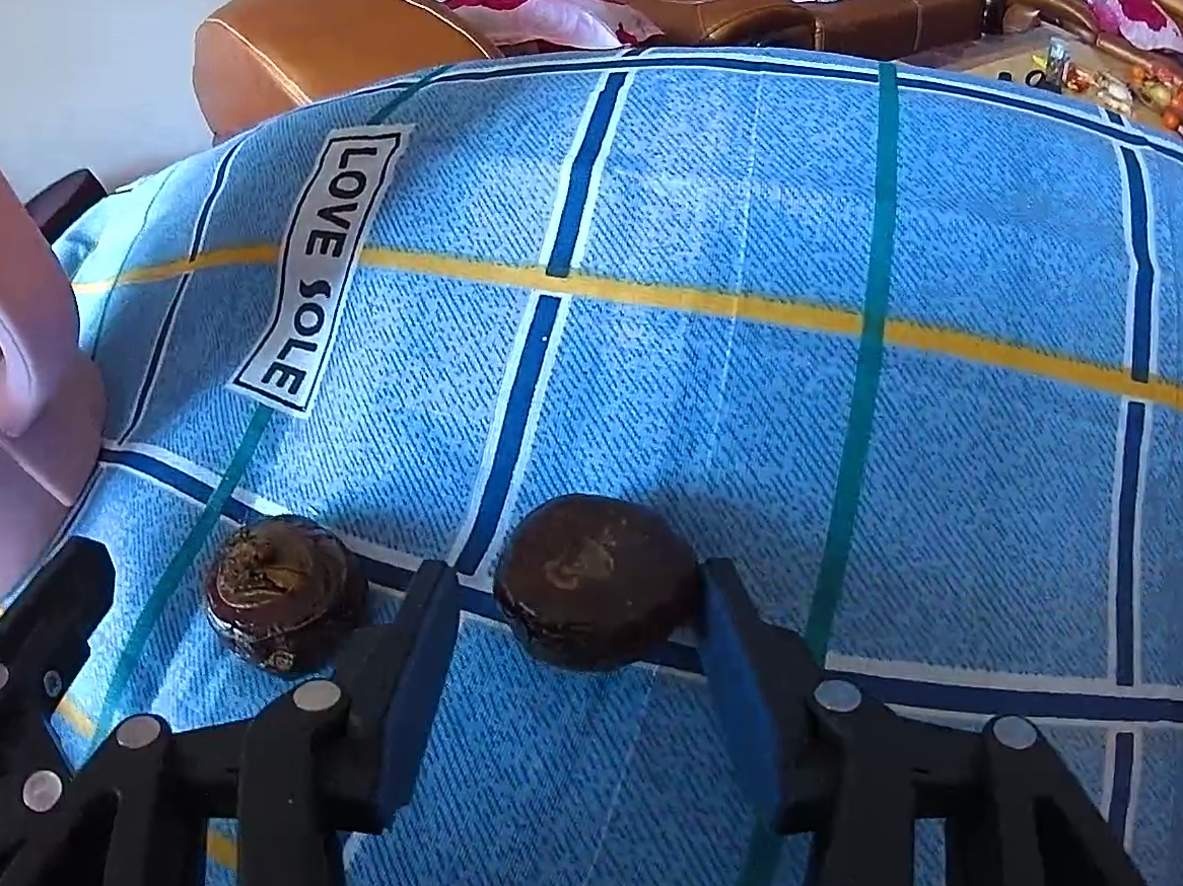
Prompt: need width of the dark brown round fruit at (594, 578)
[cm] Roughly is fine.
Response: 3

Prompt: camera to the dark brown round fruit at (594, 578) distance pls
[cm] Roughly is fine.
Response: 11

